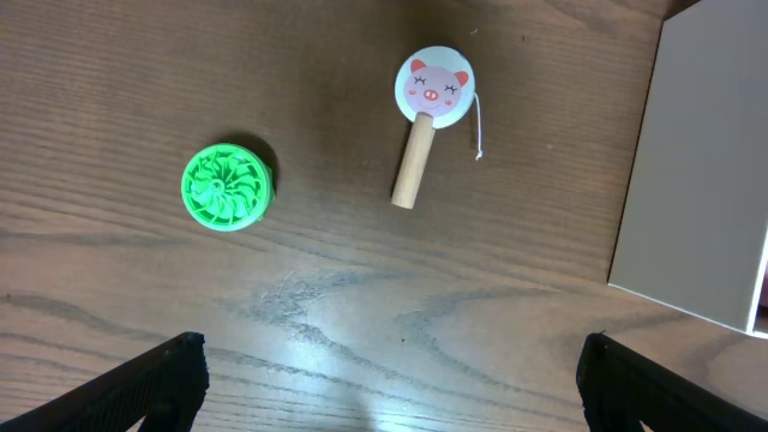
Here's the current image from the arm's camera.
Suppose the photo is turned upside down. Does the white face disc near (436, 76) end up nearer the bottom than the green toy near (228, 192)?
yes
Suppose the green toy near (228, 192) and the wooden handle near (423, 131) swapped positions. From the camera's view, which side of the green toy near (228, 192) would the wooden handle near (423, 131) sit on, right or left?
left
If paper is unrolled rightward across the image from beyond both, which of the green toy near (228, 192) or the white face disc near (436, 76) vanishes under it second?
the white face disc
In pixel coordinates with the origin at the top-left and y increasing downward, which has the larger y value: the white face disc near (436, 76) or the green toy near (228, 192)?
the green toy
